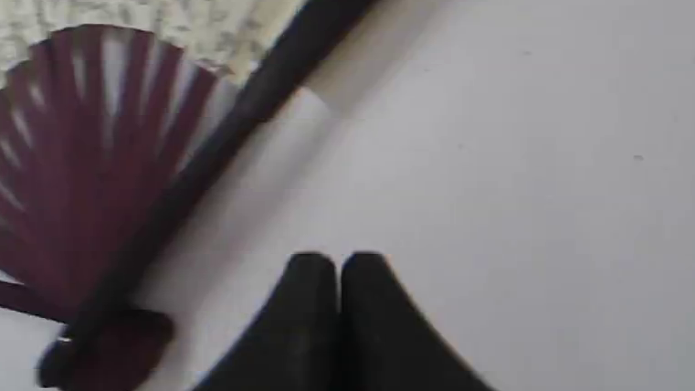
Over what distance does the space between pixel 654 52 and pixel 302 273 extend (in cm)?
12.5

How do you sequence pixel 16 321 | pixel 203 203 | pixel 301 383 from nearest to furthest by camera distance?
pixel 301 383 < pixel 203 203 < pixel 16 321

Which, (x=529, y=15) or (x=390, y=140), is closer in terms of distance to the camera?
(x=529, y=15)

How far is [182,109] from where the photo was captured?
0.26m

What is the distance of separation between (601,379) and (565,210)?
0.139 ft

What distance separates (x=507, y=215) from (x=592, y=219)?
2.2 centimetres

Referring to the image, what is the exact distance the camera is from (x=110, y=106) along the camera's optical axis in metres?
0.28

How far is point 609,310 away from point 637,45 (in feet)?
0.21

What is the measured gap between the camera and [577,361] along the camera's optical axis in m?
0.22

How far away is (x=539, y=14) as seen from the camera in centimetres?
20.9

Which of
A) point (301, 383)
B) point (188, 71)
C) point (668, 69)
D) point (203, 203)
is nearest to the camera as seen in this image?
point (301, 383)

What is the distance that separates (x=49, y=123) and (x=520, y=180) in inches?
7.09

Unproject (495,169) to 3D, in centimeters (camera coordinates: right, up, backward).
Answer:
(3.9, 0.7, -22.2)

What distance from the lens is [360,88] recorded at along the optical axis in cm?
24.3

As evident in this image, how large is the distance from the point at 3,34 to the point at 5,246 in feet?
0.28

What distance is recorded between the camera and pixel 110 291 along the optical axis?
0.923 feet

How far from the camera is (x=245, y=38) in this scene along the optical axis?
0.24m

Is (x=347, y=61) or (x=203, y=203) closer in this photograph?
(x=347, y=61)

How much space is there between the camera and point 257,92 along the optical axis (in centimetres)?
23.7

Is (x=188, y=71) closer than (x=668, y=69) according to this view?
No

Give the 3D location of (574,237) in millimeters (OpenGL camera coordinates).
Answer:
(57, -10, -213)

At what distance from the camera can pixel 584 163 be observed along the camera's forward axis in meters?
0.21

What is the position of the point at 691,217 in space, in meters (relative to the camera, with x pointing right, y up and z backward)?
(0.080, -0.005, -0.196)
